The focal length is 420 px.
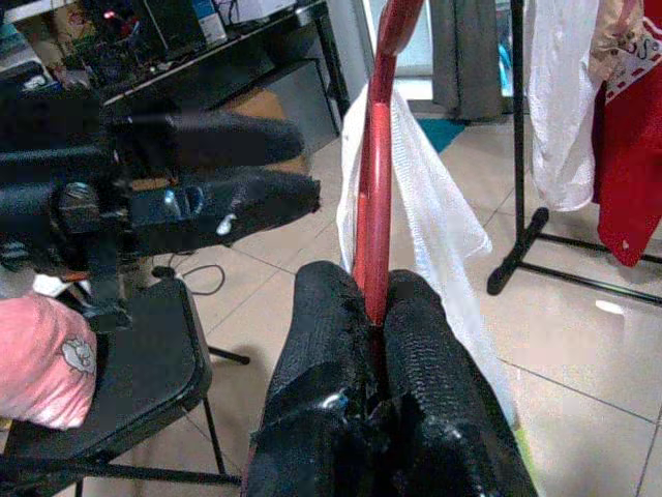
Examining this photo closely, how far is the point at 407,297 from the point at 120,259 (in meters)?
0.107

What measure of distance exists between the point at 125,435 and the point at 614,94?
3.266 ft

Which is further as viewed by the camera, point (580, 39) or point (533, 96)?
point (533, 96)

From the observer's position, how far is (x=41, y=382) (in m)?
0.666

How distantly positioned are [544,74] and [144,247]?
0.909 meters

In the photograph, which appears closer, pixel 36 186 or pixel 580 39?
pixel 36 186

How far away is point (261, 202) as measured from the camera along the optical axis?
0.148m

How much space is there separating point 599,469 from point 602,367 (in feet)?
0.693

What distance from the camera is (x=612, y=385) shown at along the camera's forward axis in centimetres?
84.5

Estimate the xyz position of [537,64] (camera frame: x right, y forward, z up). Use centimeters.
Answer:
(41.7, 84.1, 36.2)

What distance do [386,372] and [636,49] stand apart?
840mm

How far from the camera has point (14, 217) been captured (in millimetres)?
129

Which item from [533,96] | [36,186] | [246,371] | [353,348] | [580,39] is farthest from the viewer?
[246,371]

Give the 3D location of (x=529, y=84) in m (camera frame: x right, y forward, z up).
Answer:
(0.421, 0.885, 0.339)

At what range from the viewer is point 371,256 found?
83mm

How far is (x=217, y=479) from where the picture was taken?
0.854 metres

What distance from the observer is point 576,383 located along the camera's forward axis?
0.865 metres

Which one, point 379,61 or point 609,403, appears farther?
point 609,403

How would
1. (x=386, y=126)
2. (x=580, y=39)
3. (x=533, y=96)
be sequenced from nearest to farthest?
(x=386, y=126) < (x=580, y=39) < (x=533, y=96)

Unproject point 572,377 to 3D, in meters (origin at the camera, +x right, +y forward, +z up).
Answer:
(0.508, 0.875, -0.283)

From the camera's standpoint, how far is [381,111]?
90 mm

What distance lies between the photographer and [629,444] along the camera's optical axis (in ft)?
2.522

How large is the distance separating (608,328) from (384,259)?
3.484 ft
